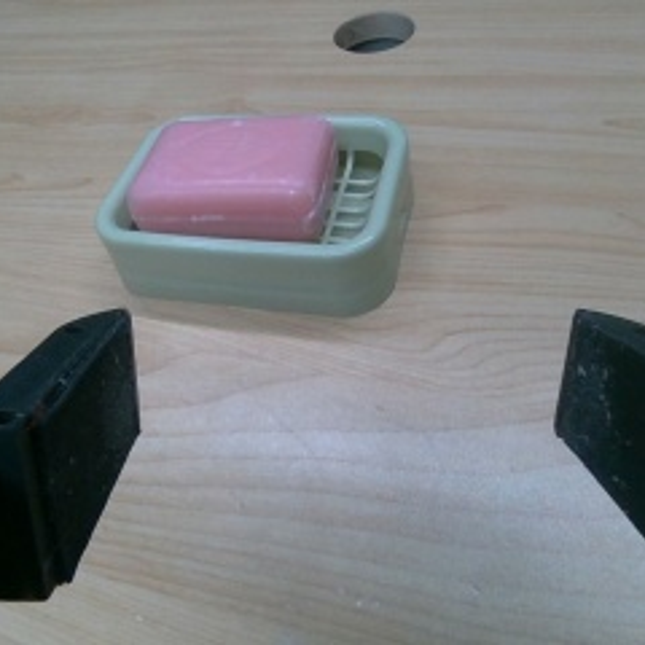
Find the depth of the pink soap bar. I need it in inches. Around 8.7 inches.
Length of the pink soap bar? I need it in inches. Around 3.1 inches.
